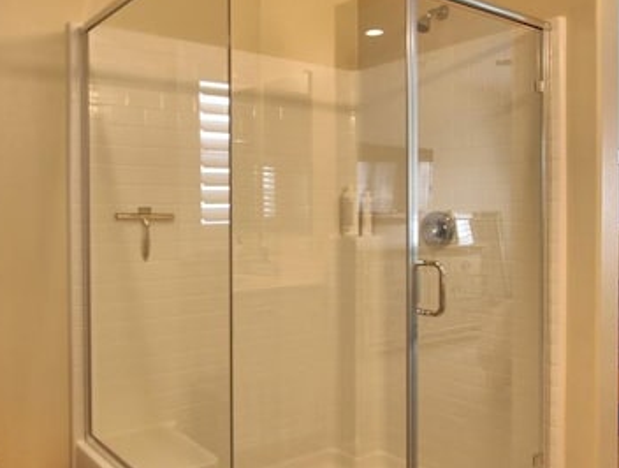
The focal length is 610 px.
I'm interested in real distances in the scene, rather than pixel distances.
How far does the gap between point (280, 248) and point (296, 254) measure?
0.11m

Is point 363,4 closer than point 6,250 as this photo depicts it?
No

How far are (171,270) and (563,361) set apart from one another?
1.42 meters

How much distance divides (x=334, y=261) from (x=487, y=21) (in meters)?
1.11

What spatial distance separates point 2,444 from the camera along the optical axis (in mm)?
1957

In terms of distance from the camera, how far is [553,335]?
2.29 metres

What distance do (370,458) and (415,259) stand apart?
897 millimetres

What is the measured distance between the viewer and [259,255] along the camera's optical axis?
2297 millimetres

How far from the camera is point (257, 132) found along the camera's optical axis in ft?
7.64

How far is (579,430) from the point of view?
225 centimetres

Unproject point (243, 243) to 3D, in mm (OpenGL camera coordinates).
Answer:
(-239, -32, -2147)

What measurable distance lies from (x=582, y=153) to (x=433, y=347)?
0.85 m

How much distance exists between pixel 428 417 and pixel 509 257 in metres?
0.66

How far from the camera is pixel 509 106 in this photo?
7.77 feet

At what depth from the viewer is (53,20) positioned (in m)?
2.03

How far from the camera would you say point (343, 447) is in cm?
264

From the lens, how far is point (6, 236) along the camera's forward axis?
1.93 meters

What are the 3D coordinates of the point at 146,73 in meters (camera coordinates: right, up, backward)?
(-0.59, 0.58, -2.12)

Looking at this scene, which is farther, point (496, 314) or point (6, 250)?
point (496, 314)

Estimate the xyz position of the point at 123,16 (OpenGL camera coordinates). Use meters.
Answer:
(-0.64, 0.74, -1.99)
